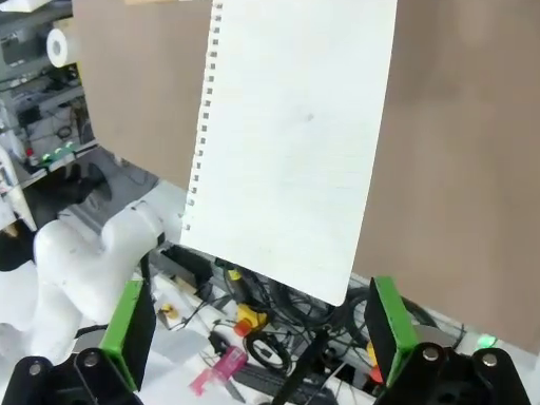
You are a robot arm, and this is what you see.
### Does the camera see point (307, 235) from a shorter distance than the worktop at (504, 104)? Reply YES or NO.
YES

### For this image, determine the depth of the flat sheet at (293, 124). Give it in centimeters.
approx. 20.9 cm

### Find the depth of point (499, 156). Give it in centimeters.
approx. 32.1 cm

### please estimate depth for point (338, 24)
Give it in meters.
approx. 0.200 m

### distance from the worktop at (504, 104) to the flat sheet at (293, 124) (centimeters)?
approx. 22.2 cm

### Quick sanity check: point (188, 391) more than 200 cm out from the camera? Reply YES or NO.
NO

